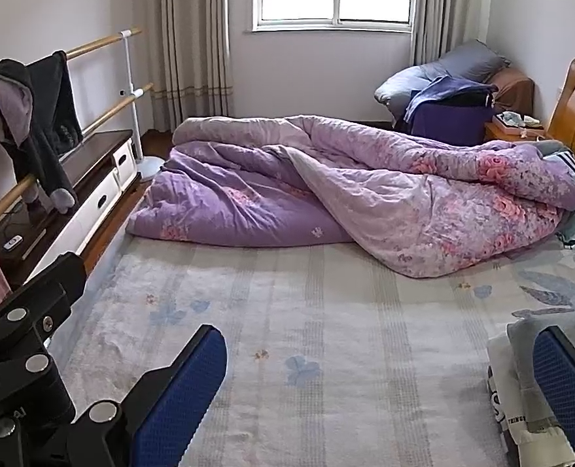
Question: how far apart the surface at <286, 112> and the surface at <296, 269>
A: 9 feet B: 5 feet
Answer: A

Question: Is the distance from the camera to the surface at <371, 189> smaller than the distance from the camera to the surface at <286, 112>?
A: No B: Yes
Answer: B

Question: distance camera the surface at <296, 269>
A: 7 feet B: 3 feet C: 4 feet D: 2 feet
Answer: C

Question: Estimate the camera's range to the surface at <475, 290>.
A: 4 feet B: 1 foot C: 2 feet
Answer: A

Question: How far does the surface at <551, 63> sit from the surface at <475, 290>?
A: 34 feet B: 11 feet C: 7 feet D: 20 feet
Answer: C

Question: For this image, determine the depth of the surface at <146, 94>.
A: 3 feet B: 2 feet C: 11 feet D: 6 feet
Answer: C

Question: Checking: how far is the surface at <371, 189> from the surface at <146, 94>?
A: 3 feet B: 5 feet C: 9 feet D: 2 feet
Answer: C

